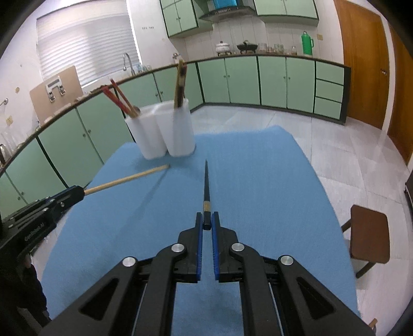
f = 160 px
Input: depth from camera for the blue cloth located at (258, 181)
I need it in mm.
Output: Roughly 269 mm.
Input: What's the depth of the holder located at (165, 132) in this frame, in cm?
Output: Around 32.1 cm.
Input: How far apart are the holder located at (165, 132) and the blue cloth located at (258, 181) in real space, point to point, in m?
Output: Approximately 0.212 m.
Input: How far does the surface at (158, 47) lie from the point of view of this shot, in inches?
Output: Roughly 69.7 in from the viewpoint.
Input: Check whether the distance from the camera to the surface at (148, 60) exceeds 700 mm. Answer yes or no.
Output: Yes.
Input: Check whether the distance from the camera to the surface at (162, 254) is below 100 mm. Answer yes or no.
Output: Yes.
